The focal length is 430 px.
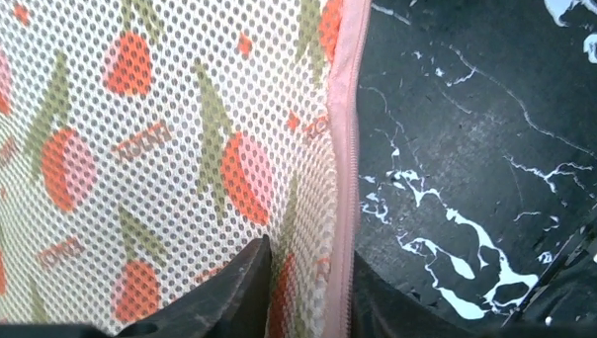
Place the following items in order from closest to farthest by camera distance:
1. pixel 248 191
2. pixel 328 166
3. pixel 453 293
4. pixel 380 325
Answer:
pixel 380 325 → pixel 328 166 → pixel 248 191 → pixel 453 293

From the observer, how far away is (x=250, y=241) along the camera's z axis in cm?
14.6

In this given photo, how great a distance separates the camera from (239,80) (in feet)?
0.481

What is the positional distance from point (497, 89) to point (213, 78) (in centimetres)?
14.1

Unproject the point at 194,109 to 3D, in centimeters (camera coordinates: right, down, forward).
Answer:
(-3.5, -2.0, 14.8)

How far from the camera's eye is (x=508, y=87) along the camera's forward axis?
21.0 centimetres

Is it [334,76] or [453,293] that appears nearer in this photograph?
[334,76]

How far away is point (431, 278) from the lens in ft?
0.674

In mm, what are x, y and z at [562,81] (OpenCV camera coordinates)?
(131, -43, 210)

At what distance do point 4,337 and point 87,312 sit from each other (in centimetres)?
14.0

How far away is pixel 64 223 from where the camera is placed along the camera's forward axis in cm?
15.5

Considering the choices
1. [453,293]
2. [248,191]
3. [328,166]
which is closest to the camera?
[328,166]

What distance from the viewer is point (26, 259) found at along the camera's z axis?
16.1 centimetres

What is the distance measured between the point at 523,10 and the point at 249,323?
0.665 ft

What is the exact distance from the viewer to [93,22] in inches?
5.84

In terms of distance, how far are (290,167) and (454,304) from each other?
0.121 meters

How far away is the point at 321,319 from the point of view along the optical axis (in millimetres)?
105

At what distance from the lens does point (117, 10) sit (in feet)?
0.482

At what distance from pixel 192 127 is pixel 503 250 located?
159 mm

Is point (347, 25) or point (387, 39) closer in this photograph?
point (347, 25)

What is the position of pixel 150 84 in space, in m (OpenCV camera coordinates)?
(-0.050, -0.028, 0.148)

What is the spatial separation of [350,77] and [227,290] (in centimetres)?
7.6

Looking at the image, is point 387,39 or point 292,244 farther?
point 387,39
